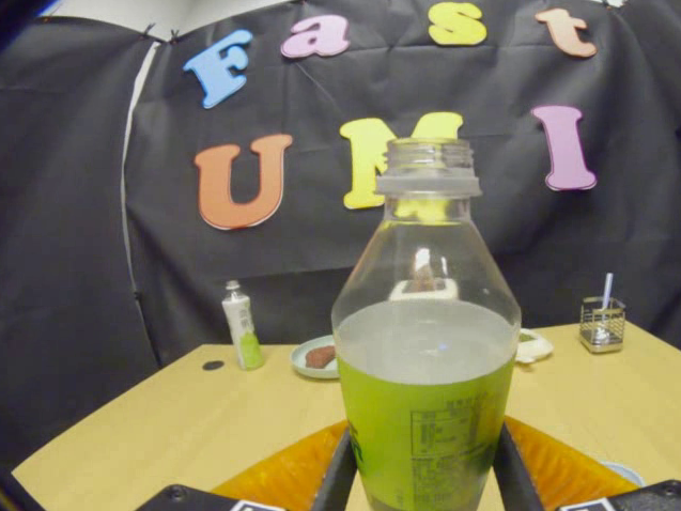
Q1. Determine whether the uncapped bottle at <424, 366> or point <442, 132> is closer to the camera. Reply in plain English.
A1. The uncapped bottle at <424, 366>, it seems.

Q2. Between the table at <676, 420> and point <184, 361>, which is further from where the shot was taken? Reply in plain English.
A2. That would be point <184, 361>.

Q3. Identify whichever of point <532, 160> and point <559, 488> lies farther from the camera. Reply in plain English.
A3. The more distant is point <532, 160>.

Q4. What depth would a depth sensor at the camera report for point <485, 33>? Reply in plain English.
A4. 745mm or so.

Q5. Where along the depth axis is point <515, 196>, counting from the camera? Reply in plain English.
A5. The depth is 779mm.

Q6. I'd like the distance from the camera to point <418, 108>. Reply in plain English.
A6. Roughly 830mm.

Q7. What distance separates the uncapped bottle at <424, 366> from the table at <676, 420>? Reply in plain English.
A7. Just about 427mm.

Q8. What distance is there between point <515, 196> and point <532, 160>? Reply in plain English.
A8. My estimate is 126mm.

